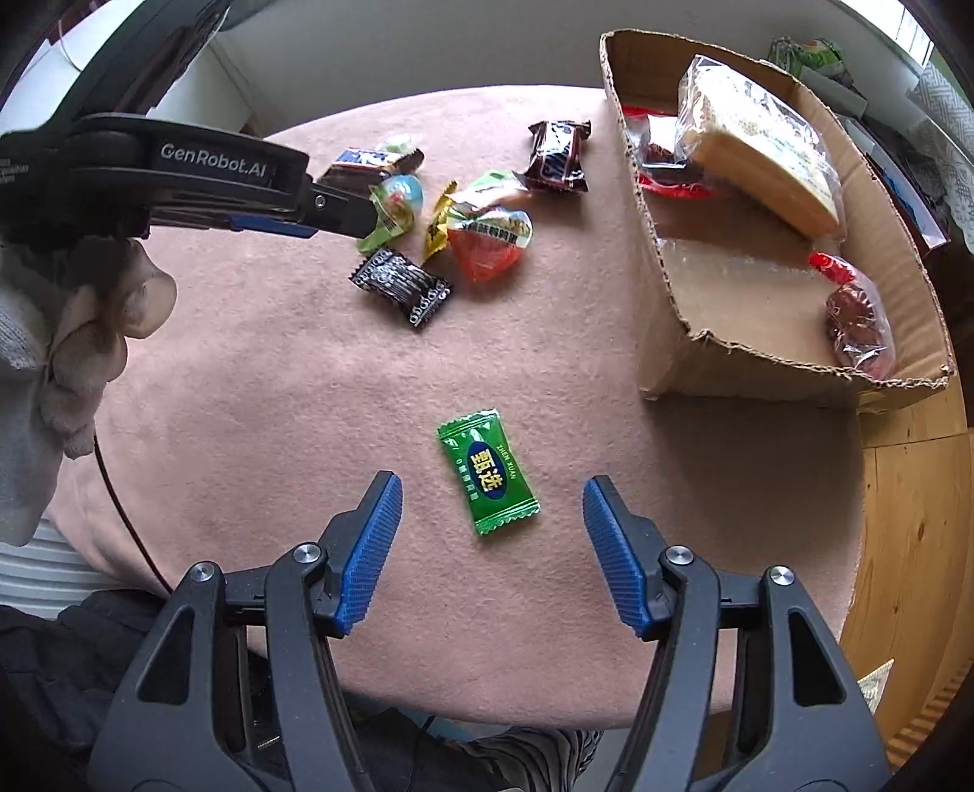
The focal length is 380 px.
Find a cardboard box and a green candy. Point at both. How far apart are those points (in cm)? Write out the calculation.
Cardboard box: at (732, 303), depth ≈ 15.0 cm
Green candy: at (475, 441), depth ≈ 14.6 cm
Difference across the image ≈ 13.6 cm
Depth difference = 15.0 − 14.6 = 0.4 cm
Straight-line distance = √(difference across the image² + depth difference²) = √(13.6² + 0.4²) = 13.6 cm
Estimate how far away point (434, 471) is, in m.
0.151
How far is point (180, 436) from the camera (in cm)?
17.6
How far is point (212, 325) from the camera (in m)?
0.199
